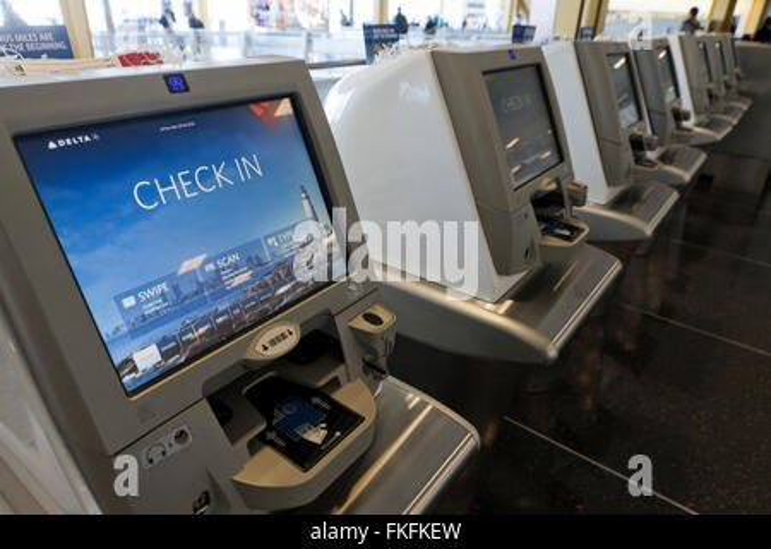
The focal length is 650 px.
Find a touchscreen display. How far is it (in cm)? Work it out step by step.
Location: (184, 225)
Edges: (57, 235), (328, 211)
Size in the image = √((328 − 57)² + (235 − 211)²) = 272 px
True size ≈ 29.0 cm
Distance = focal length × true size / size in the image = 650 × 29.0 / 272 = 69.3 cm
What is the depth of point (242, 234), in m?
0.744
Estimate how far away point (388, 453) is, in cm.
80.8
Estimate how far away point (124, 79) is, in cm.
65.8
